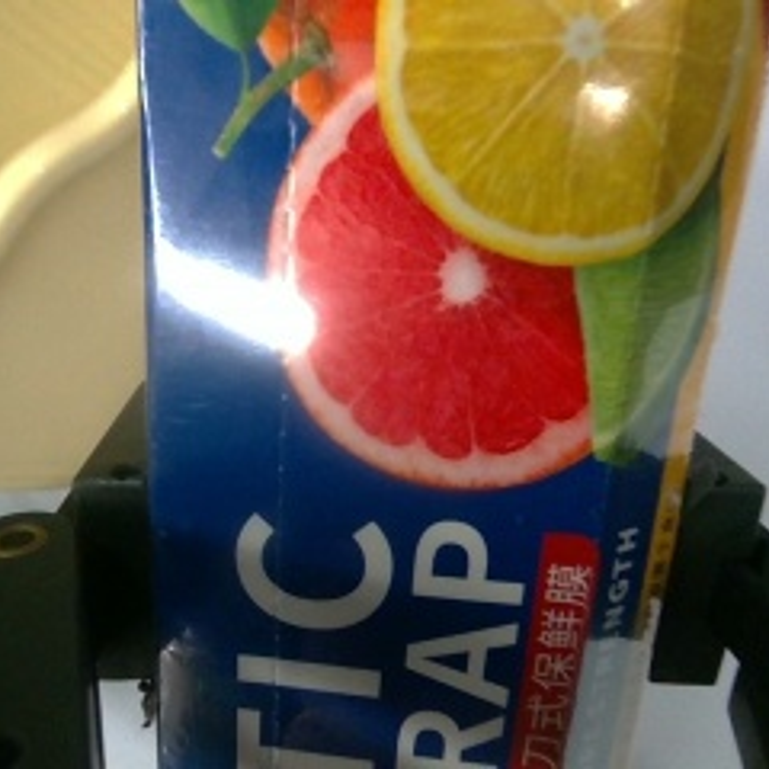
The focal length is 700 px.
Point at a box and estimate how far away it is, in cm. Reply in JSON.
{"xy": [443, 171], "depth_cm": 4.6}
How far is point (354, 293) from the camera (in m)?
0.05
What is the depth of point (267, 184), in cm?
4.7
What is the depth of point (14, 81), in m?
0.33
